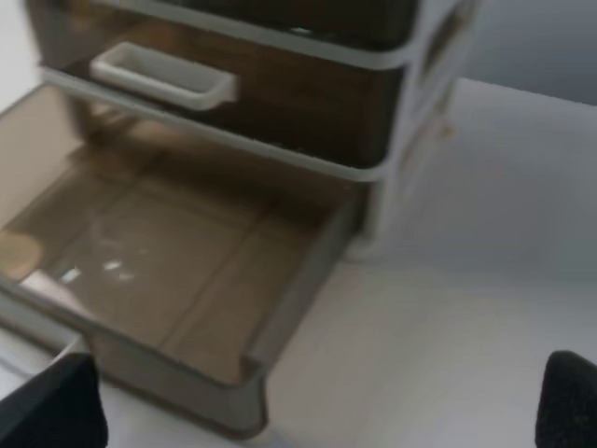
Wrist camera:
Pick the nearer of the surface at (90,170) and the surface at (207,106).
Should be the surface at (207,106).
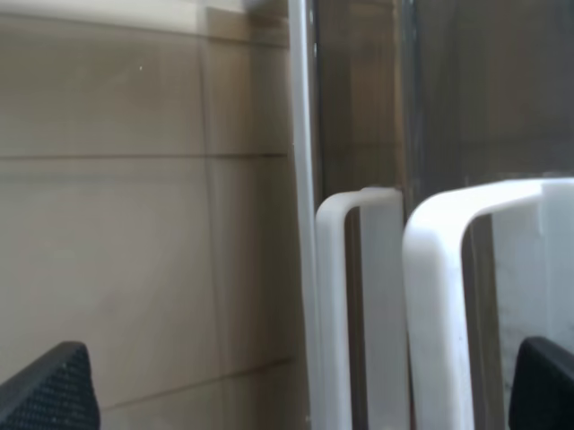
Pick the nearer of the surface at (324,92) and the surface at (273,305).
Should be the surface at (324,92).
